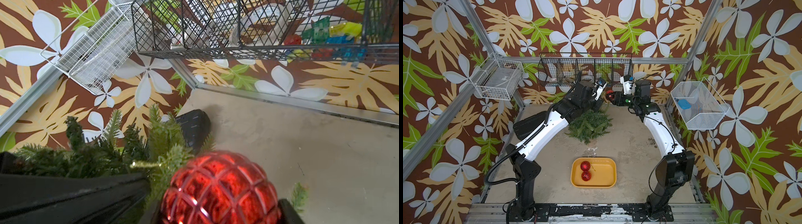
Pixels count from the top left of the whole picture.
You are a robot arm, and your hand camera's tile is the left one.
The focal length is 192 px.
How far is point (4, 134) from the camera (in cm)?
52.7
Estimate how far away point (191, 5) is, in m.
0.49
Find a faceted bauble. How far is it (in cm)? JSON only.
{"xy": [220, 210], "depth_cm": 6.8}
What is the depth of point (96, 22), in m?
0.61
